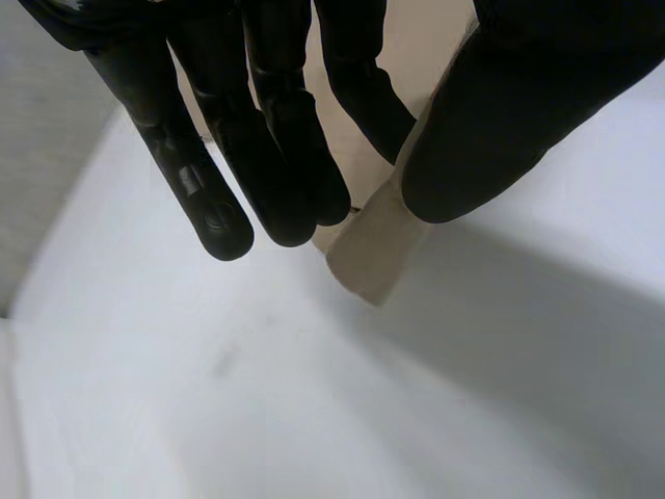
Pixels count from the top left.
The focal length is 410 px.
Less than 370 mm from the camera: is that where the spot at pixel column 55, row 111 is?
no
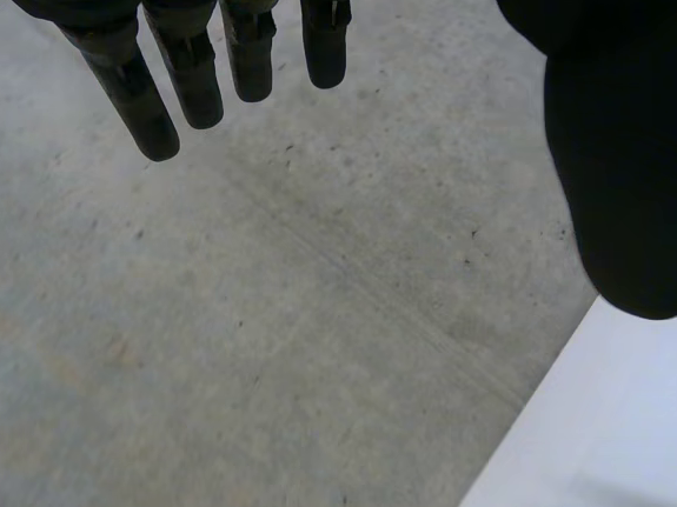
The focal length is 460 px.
Less than 1000 mm from the camera: is that where the spot at pixel column 251, row 300 is?
yes
